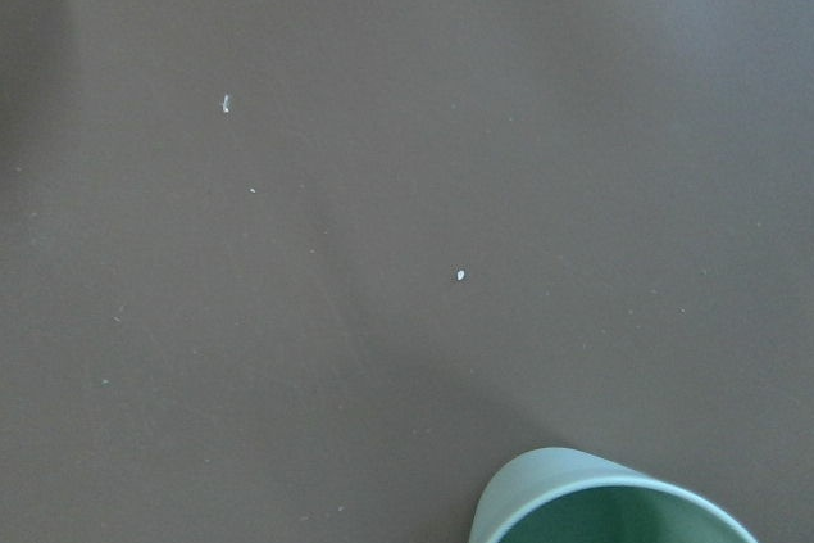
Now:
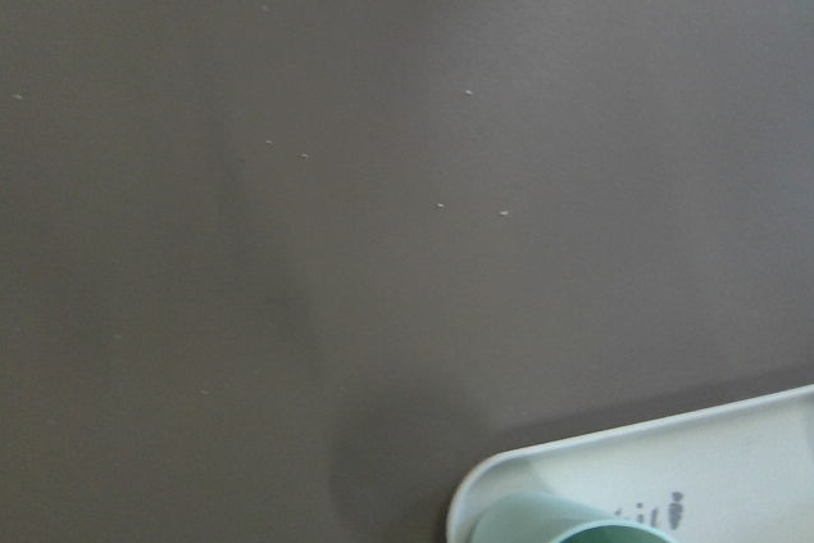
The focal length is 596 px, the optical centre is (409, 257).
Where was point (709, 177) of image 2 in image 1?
out of view
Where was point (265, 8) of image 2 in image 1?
out of view
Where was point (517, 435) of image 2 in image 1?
out of view
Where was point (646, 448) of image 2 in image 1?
out of view
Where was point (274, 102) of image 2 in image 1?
out of view
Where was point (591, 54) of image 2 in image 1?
out of view
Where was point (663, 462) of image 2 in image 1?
out of view
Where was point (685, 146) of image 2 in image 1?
out of view
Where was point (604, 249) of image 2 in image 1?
out of view
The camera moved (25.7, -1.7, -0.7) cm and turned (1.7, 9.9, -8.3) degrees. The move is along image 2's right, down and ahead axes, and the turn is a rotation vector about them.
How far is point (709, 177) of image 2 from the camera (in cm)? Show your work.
Same point in image 1: out of view, so can't triangulate
Depth ≈ 30.6 cm
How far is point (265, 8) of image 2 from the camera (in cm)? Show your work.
Same point in image 1: out of view, so can't triangulate
Depth ≈ 28.2 cm
